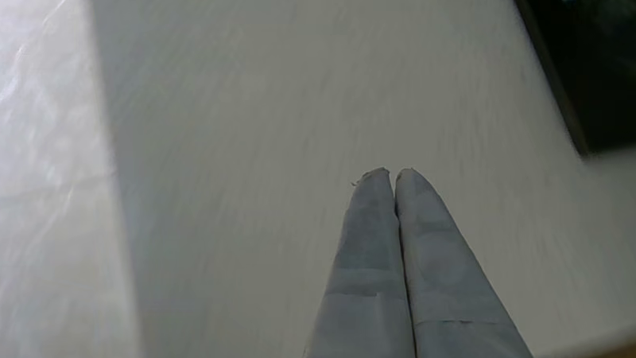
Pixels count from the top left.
If I'm looking through this camera, how far away is the tray located at x=554, y=81?
a. 57 cm
b. 37 cm
b
If I'm looking through this camera, how far away is pixel x=284, y=206?
a. 21 cm
b. 34 cm
b
If I'm looking through this camera, how far away is pixel x=616, y=35?
a. 55 cm
b. 36 cm
b
If I'm looking through this camera, how far away is pixel x=157, y=258?
a. 33 cm
b. 68 cm
a
If I'm looking through this camera, how far away is pixel x=246, y=103?
a. 19 cm
b. 10 cm
c. 37 cm
c
